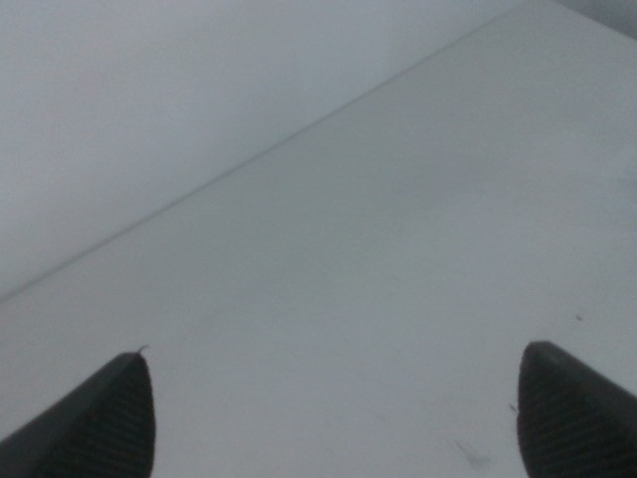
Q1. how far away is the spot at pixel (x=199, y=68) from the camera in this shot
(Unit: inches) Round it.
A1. ~21 in

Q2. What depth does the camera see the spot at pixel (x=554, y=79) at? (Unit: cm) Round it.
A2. ~72 cm

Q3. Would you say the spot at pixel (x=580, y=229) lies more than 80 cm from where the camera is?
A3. No

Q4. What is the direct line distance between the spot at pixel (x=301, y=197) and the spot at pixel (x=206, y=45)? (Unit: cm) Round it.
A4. ~19 cm

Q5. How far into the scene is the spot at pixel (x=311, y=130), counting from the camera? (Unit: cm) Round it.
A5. ~70 cm

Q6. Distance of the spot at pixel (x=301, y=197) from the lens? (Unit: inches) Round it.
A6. ~25 in

